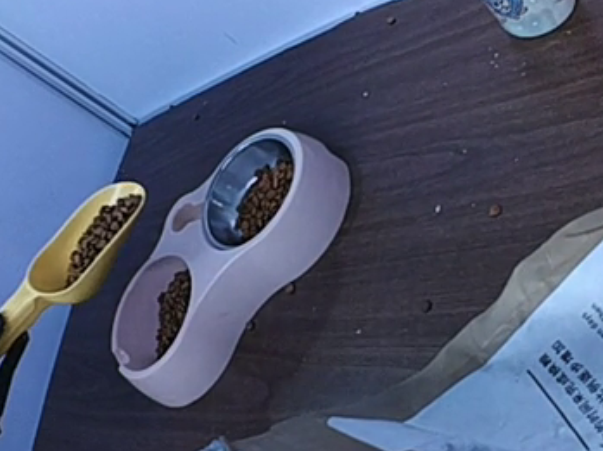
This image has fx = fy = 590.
Which one is closer to the lens, the spot at pixel (410,9) or the spot at pixel (543,228), in this image? Use a full sentence.
Looking at the spot at pixel (410,9) and the spot at pixel (543,228), the camera sits closer to the spot at pixel (543,228).
Which one is closer to the lens, the spot at pixel (361,123) or the spot at pixel (23,168), in this image? Use a full sentence.
Looking at the spot at pixel (361,123) and the spot at pixel (23,168), the camera sits closer to the spot at pixel (361,123).
Which one is closer to the lens, the spot at pixel (501,223) or the spot at pixel (436,104), in this image? Use a full sentence.
Looking at the spot at pixel (501,223) and the spot at pixel (436,104), the camera sits closer to the spot at pixel (501,223).
